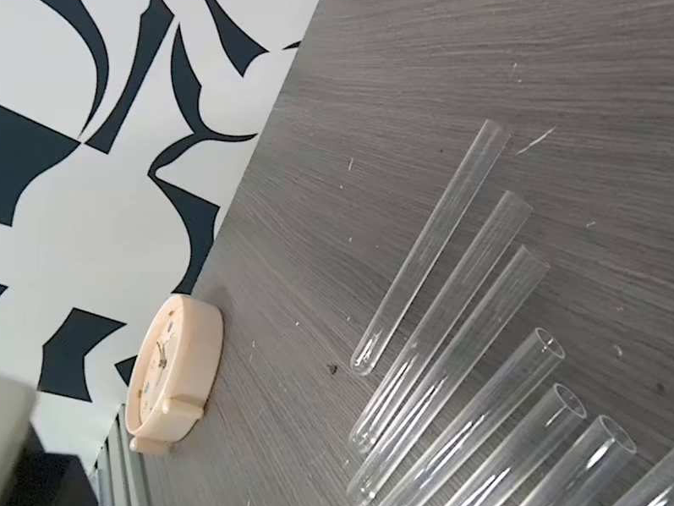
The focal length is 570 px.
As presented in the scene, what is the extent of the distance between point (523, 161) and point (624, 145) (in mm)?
59

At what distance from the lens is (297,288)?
0.460 meters

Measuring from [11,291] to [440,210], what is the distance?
1.745 feet

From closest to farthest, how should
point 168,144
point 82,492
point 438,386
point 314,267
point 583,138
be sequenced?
1. point 82,492
2. point 583,138
3. point 438,386
4. point 314,267
5. point 168,144

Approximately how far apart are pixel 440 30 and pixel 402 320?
205mm

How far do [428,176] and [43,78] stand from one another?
1.520 feet

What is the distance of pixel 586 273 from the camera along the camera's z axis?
225 mm

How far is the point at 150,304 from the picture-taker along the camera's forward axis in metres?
0.722

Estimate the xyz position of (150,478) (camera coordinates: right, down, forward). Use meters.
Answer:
(-0.178, 0.208, 0.601)

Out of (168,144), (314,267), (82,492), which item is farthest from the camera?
(168,144)

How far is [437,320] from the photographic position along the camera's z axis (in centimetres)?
29.7

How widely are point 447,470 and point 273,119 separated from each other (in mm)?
497

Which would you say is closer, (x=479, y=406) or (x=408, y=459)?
(x=479, y=406)

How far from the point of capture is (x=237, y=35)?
0.682 m

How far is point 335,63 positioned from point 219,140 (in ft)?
0.662

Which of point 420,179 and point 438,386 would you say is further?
point 420,179

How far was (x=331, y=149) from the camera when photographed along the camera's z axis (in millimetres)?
495

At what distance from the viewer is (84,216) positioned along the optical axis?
2.210 feet

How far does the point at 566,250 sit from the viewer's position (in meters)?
0.238

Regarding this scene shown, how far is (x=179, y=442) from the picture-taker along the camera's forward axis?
570 mm

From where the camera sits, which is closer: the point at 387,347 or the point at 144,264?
the point at 387,347

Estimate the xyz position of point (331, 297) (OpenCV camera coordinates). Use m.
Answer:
(-0.002, 0.029, 0.408)

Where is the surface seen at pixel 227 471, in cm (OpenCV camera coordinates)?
(-8.0, 15.6, 45.6)
